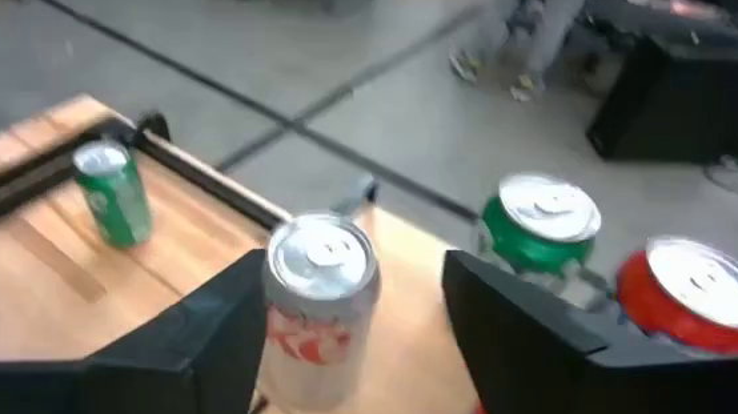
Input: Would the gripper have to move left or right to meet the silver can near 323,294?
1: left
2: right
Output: 1
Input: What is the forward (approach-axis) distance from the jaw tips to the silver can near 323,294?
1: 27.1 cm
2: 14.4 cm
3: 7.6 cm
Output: 3
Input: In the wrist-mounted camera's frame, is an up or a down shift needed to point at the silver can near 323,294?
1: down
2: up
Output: 1
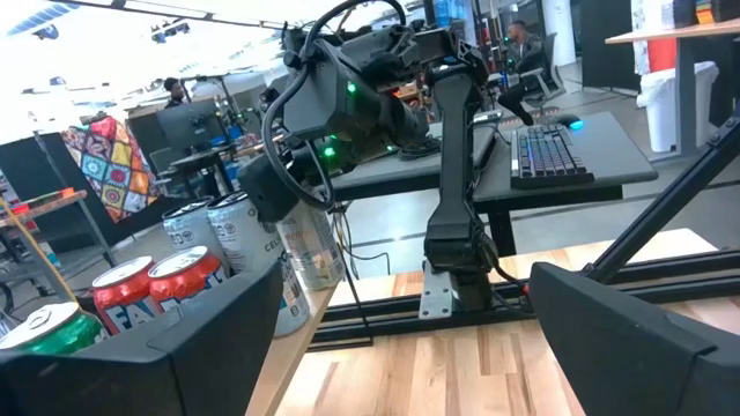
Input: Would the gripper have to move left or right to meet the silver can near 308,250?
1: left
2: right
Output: 1
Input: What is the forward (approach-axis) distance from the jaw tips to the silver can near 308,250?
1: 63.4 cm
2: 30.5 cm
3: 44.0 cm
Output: 2
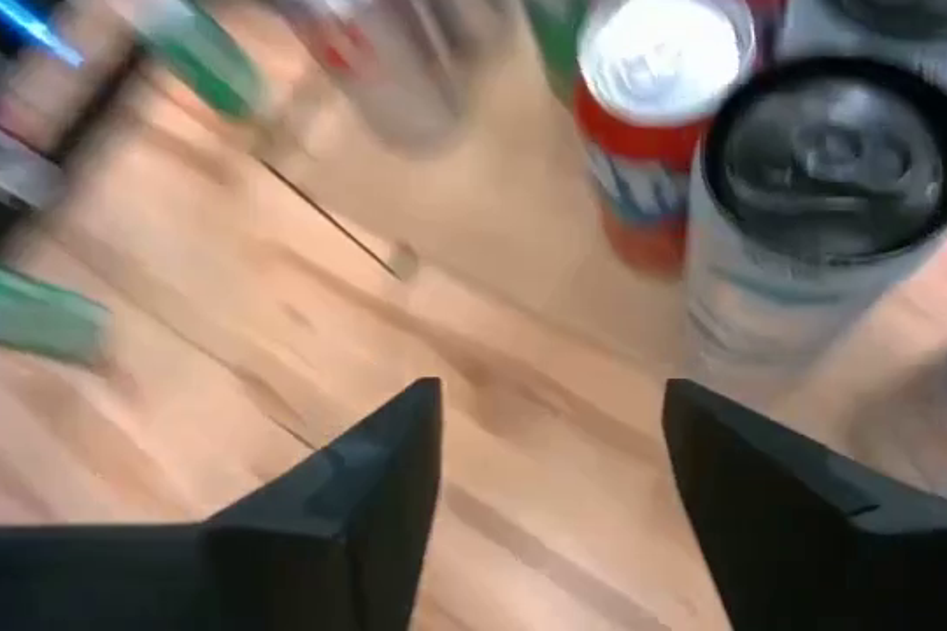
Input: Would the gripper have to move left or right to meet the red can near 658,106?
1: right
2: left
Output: 1
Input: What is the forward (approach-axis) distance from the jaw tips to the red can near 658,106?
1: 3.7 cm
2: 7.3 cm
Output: 2
